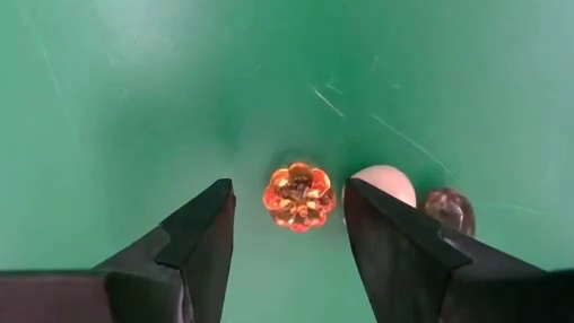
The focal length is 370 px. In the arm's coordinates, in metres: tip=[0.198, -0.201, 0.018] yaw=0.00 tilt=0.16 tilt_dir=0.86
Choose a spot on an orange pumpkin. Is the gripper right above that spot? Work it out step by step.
Orange pumpkin: pixel (299, 195)
Where the gripper would land: (281, 179)
Gap right in the picture ≈ 0.006 m
Gap up in the picture ≈ -0.005 m
Picture right, in the arm's axes = (cos(yaw), sin(yaw)) = (cos(0.00), sin(0.00)) = (1.000, 0.000)
Picture up, in the arm's axes = (-sin(yaw), cos(yaw)) = (0.000, 1.000)
Move = gap right · picture right + gap up · picture up = 0.006 · (1.000, 0.000) + (-0.005) · (0.000, 1.000) = (0.006, -0.005) m
Goal = tip + move = (0.198, -0.201) + (0.006, -0.005) = (0.204, -0.206) m
Distance to move = √(0.006² + (-0.005)²) = 0.008 m
Lined up (within 0.02 m)? 0.008 < 0.02, so yes
